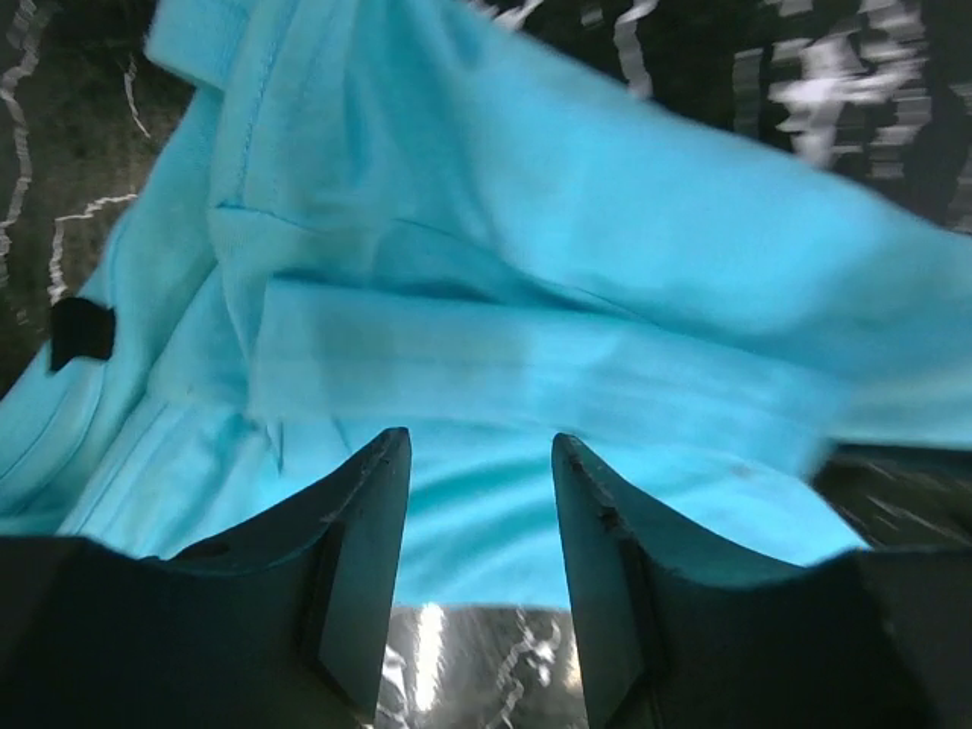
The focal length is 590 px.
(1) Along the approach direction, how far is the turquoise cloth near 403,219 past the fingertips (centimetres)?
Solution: Approx. 4.6 centimetres.
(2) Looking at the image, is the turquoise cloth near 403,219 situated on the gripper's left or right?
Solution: Left for the turquoise cloth near 403,219.
